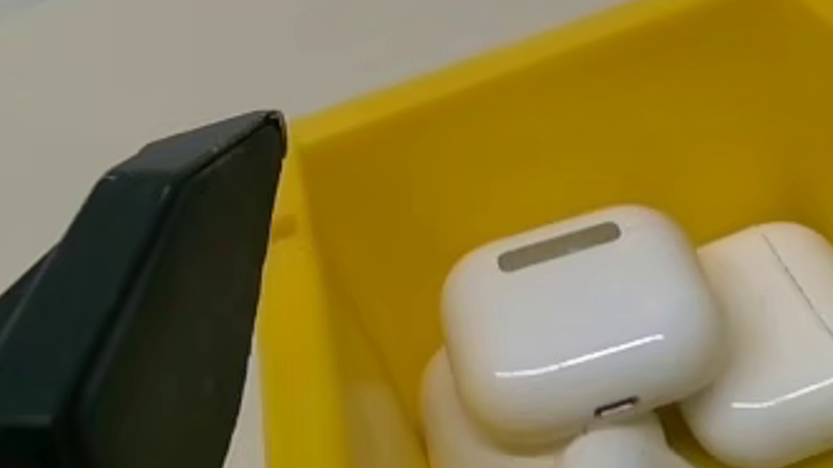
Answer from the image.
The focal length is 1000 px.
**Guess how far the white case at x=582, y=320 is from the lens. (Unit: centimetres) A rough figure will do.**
Around 18 cm.

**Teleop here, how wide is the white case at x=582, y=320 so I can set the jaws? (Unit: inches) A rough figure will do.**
Around 2 in.

